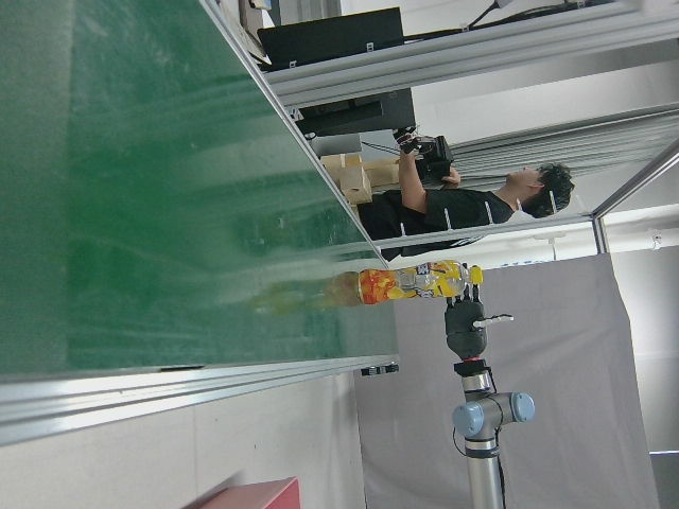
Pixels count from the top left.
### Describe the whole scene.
The view is turned on its side and shows a shiny green tabletop with a metal frame around it. A robot arm with a dark hand reaches toward a bottle with a yellow cap and a yellow and orange label. A dark-haired person in a black shirt is on the far side, holding a black device, with grey curtains and pale walls around.

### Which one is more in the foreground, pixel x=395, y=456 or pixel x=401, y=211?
Pixel x=395, y=456.

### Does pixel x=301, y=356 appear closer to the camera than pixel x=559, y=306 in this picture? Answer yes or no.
Yes.

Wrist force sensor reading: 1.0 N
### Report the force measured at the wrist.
1.0 N

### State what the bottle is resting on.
The bottle is on the shiny green tabletop.

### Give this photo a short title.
Robot hand reaching for a drink

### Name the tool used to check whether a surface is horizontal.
A spirit level

